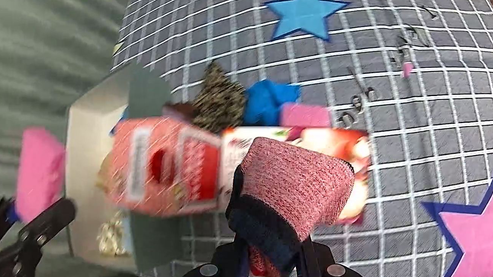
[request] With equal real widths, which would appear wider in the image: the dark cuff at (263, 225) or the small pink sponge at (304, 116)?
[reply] the dark cuff
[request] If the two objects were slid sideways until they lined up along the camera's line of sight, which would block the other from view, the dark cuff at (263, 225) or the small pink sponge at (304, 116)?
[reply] the dark cuff
